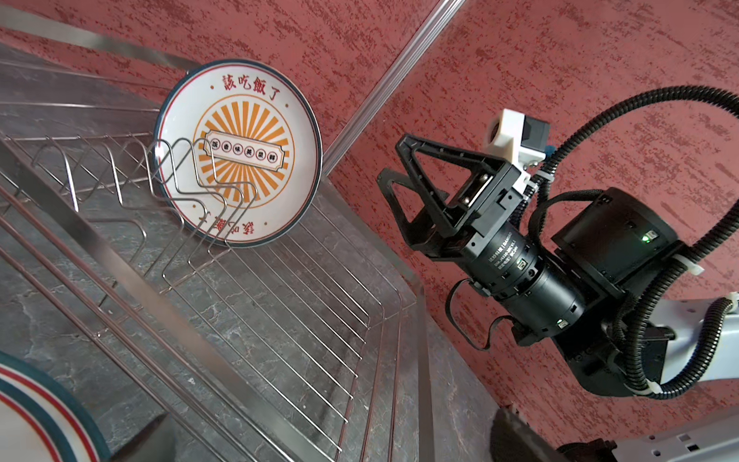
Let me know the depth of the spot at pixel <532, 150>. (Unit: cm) about 30.3 centimetres
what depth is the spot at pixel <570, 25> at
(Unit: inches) about 28.1 inches
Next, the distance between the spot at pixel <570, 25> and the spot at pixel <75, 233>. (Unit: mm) about 880 millimetres
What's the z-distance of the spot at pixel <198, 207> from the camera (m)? about 0.327 metres
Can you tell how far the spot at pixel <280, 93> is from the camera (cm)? about 32.5 centimetres
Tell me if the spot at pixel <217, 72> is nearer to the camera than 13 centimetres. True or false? false
